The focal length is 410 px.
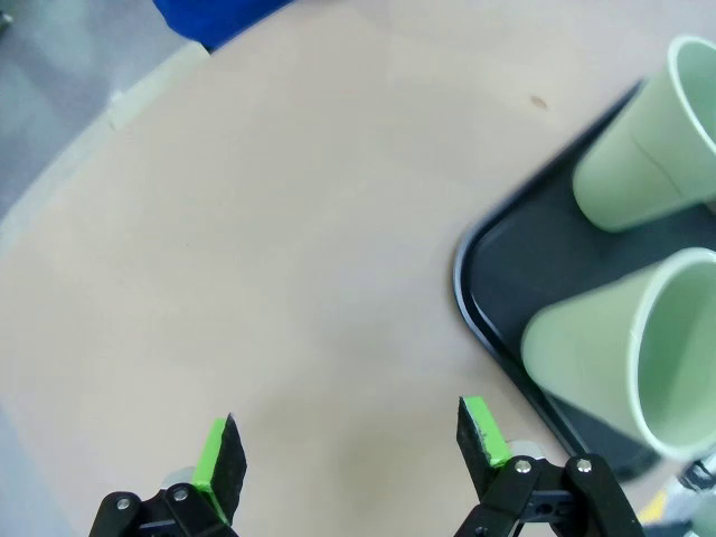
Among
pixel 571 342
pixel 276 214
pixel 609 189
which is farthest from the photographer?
pixel 276 214

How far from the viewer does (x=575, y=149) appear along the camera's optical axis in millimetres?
285

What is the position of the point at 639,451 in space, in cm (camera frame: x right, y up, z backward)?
(23.4, -14.2, -25.0)

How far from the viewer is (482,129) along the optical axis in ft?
0.97

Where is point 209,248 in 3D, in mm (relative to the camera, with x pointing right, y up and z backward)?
(-104, 21, -286)

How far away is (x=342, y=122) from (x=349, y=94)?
0.089 ft

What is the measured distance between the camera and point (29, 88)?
1.39 meters

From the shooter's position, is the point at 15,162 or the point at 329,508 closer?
the point at 329,508

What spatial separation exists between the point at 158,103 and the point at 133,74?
4.781 ft

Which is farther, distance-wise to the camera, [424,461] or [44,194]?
[44,194]

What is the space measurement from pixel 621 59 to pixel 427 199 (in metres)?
0.28

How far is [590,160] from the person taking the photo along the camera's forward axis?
24.7 cm

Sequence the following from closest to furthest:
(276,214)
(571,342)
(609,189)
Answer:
(571,342), (609,189), (276,214)

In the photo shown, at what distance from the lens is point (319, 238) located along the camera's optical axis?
0.936 feet

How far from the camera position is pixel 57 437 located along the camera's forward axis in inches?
10.43

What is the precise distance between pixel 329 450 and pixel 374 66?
30.0cm

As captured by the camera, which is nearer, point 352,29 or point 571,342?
point 571,342

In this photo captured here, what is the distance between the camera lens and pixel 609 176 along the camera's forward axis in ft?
0.72

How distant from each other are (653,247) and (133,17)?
210.1 centimetres

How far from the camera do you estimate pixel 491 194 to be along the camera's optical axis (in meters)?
0.29

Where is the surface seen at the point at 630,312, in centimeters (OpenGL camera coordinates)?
(10.4, -1.3, -12.7)

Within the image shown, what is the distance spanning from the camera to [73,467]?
0.26 meters

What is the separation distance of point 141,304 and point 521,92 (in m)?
0.35
